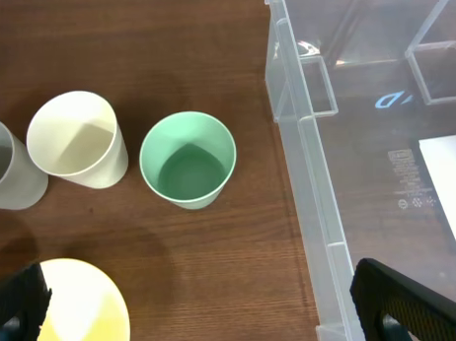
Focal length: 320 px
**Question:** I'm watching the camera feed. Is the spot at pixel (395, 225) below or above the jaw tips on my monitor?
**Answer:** above

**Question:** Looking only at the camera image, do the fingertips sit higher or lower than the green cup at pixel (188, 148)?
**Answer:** lower

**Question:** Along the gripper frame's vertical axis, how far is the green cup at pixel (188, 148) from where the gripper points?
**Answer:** 55 mm down

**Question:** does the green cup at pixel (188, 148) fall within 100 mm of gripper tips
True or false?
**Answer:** false

